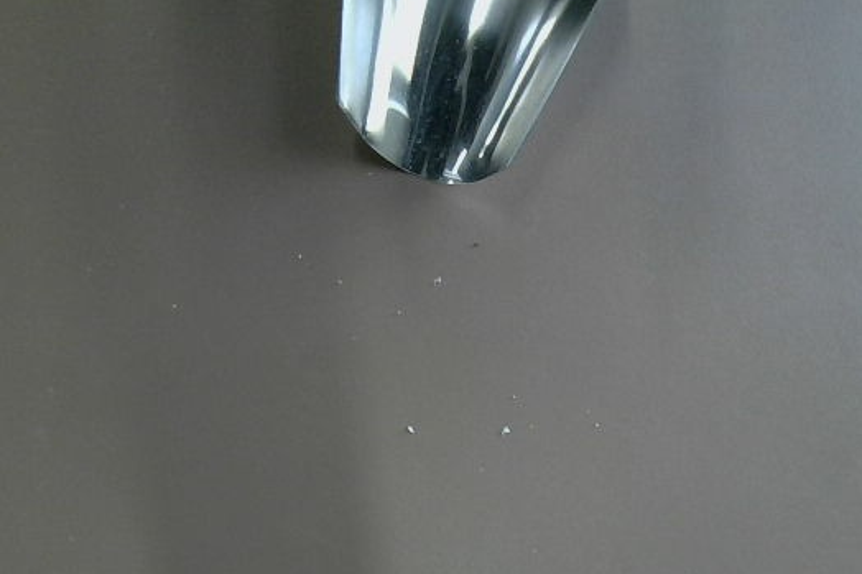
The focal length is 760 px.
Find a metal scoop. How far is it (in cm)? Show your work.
Pixel: (453, 64)
Opposite edges: (338, 78), (558, 78)
Apparent size = 558 - 338 = 220 px
Physical size ≈ 8.2 cm
Distance from the camera = focal length * physical size / apparent size = 760 * 8.2 / 220 = 28.3 cm
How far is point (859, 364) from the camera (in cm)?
32.5
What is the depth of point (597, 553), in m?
0.33
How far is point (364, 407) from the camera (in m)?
0.32
